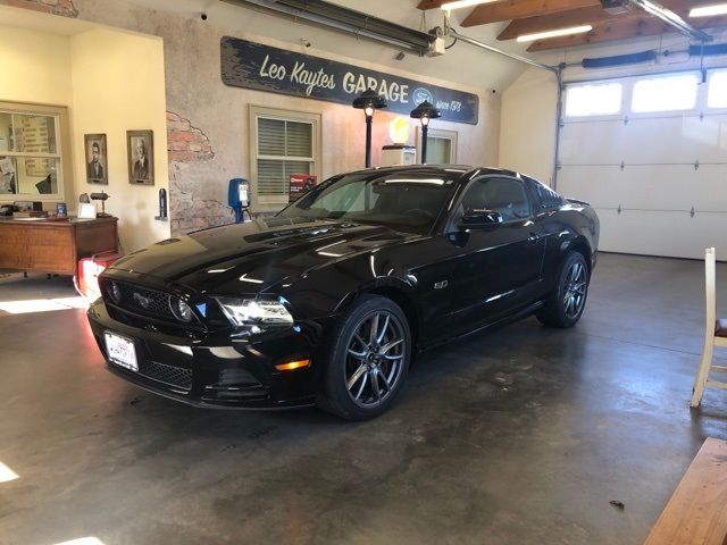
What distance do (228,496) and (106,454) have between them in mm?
683

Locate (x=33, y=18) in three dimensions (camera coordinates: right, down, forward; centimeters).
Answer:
(-380, -292, 638)

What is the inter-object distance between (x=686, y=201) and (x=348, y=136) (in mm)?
5770

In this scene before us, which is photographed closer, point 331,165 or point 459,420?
point 459,420

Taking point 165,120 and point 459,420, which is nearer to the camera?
point 459,420

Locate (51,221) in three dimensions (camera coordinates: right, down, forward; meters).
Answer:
(-3.34, -0.54, 5.94)

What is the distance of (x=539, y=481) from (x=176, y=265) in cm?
184

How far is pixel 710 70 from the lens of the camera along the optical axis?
344 inches

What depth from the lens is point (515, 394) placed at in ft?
10.3

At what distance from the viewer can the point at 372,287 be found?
2.64m

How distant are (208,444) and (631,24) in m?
9.38

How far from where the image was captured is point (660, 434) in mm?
2664

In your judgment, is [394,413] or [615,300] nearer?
[394,413]

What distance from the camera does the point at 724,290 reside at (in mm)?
6508

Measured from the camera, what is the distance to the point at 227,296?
2.32 meters

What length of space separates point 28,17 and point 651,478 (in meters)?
7.43

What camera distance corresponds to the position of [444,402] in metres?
3.03

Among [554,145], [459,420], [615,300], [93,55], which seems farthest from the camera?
[554,145]

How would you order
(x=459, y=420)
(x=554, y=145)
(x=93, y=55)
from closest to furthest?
(x=459, y=420) < (x=93, y=55) < (x=554, y=145)

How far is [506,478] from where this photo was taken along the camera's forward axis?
227cm

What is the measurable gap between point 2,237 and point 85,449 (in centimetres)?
473

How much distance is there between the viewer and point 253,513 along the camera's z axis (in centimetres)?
200

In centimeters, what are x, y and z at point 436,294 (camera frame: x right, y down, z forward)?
(40, 12, 300)
